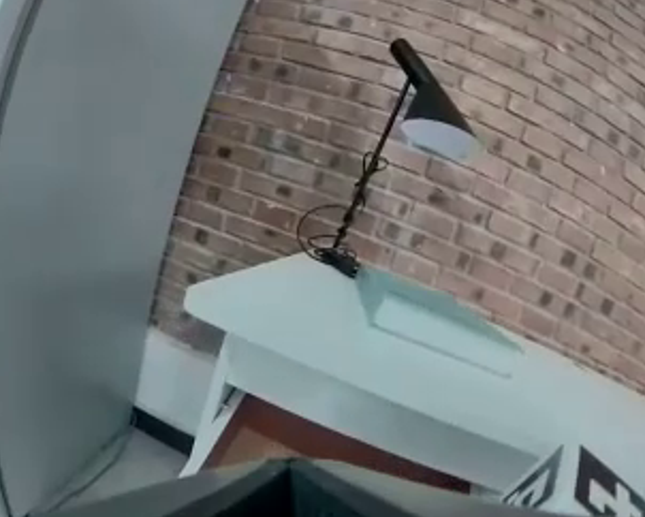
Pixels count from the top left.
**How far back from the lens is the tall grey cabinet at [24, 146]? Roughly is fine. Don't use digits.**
three hundred sixteen millimetres

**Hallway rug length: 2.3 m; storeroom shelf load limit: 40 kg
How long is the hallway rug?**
2.3 m

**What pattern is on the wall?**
Brick pattern

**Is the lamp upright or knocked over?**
The lamp is standing upright.

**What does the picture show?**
A tilted view of a white desk with a black lamp on it, against a brick wall beside a tall grey panel or cabinet.

